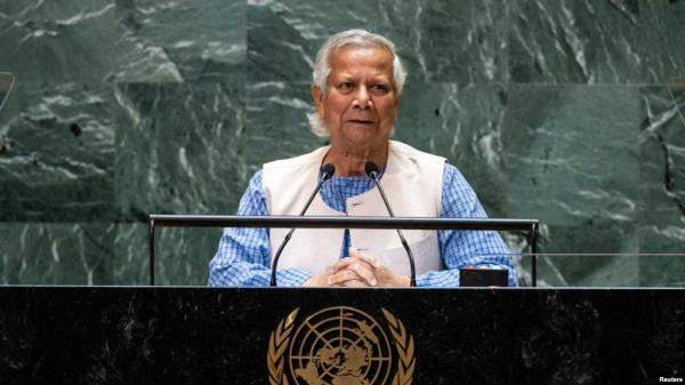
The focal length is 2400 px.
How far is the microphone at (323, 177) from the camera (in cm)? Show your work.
Edge pixels: (331, 164), (270, 284)
Real size across the line of sight ~ 36.9 cm
Apparent size = sqrt((331 - 270)**2 + (284 - 164)**2) = 135 px
Distance = focal length * real size / apparent size = 2400 * 36.9 / 135 = 656.0 cm
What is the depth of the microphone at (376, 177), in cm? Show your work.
Edge pixels: (367, 161), (416, 285)
Real size across the line of sight ~ 37.6 cm
Apparent size = sqrt((416 - 367)**2 + (285 - 161)**2) = 133 px
Distance = focal length * real size / apparent size = 2400 * 37.6 / 133 = 678.5 cm
